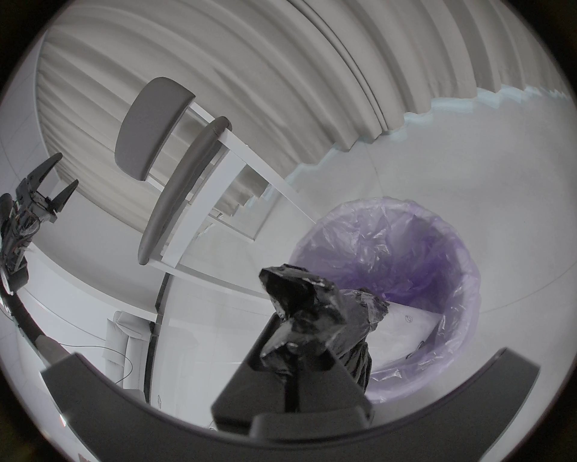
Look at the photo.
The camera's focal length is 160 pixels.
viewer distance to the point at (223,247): 42.6 inches
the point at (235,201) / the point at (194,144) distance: 35.9 inches
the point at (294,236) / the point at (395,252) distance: 17.4 inches
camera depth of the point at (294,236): 24.7 inches
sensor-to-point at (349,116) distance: 20.7 inches
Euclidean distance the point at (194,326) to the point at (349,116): 58.6 inches
